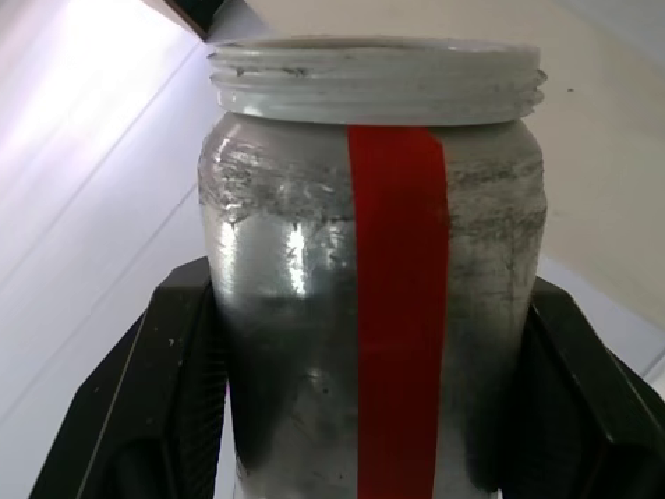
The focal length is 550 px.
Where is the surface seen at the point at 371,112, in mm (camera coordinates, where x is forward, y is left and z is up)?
(62, -4, 16)

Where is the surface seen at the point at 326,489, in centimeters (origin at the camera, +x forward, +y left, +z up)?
(7.4, 0.1, -3.2)

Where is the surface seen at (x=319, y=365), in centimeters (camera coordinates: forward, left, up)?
(6.7, 0.2, -1.4)

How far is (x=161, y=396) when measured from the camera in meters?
0.062

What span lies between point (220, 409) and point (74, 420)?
0.022 metres

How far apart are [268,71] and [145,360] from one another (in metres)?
0.037

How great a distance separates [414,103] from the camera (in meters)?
0.062

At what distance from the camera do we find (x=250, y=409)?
0.250 feet

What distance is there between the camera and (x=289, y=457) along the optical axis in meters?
0.074

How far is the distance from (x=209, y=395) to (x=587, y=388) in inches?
1.83

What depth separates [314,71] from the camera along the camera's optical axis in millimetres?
61

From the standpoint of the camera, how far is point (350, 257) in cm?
6.1

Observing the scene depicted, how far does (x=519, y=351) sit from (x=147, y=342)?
48 mm

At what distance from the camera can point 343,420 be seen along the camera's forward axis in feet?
0.227

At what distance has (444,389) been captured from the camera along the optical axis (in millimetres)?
68

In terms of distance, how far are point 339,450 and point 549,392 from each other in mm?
27

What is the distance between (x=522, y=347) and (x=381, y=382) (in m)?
0.021

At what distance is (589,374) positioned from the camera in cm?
6.6
